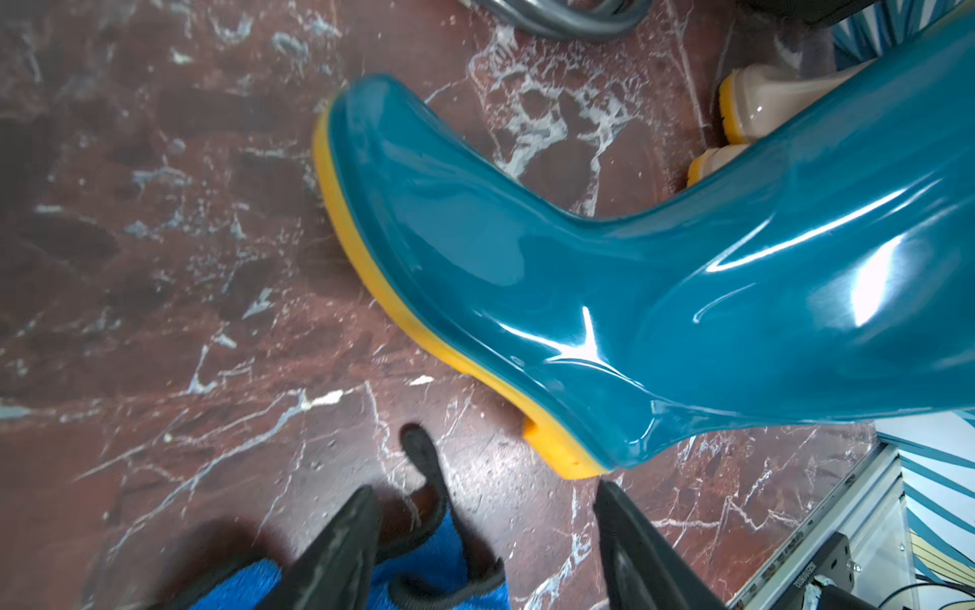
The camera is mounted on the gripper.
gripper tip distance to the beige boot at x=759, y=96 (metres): 0.393
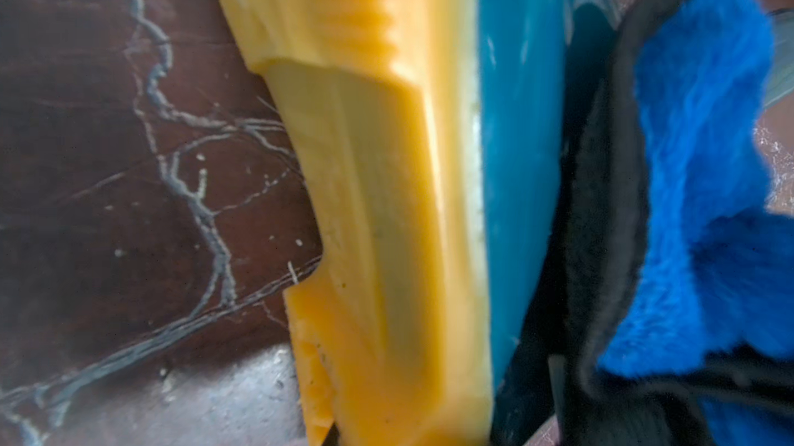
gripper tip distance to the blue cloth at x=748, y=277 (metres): 0.085
